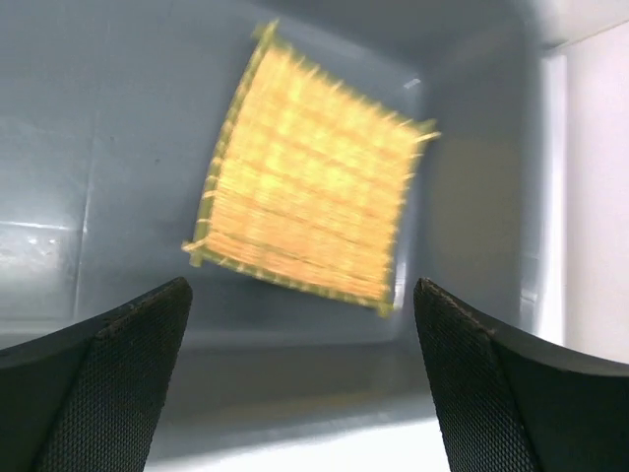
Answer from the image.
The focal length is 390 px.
(1) Find the depth of the surface at (237, 345). Answer in cm.
Solution: 34.1 centimeters
(2) From the camera's point of view, which is nearer: the surface at (511, 424) or the surface at (411, 167)?
Solution: The surface at (511, 424)
(3) Depth-wise, how much farther is the surface at (501, 50) than the surface at (287, 370) (cm)?
Solution: 6.7 centimeters
(4) Quick one: depth of the surface at (322, 367) (cm)?
Solution: 31.8 centimeters
(5) Could you check if the surface at (164, 54) is closer to the camera than 20 centimeters? (yes/no)
Solution: No
(6) How far is the surface at (411, 167) away from the surface at (237, 345) (cm)?
Solution: 26.5 centimeters
(7) Length of the straight line joining the surface at (501, 50) and the surface at (287, 370) (cm)?
Solution: 35.1 centimeters
